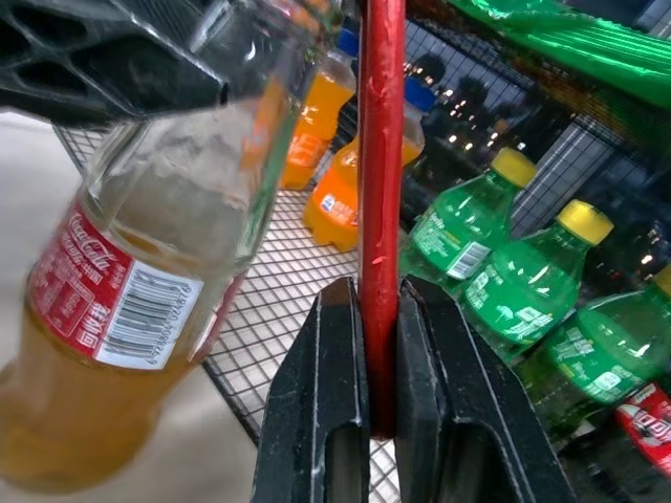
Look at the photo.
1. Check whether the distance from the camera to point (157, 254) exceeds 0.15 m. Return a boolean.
false
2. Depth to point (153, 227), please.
Somewhere near 0.106 m.
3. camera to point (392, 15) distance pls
0.073 m, roughly.
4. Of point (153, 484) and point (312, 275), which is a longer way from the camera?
It would be point (312, 275).
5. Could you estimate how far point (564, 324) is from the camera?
Close to 0.289 m.
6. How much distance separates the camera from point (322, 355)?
The camera is 0.068 m from point (322, 355).
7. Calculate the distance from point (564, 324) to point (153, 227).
Estimated: 0.284 m.
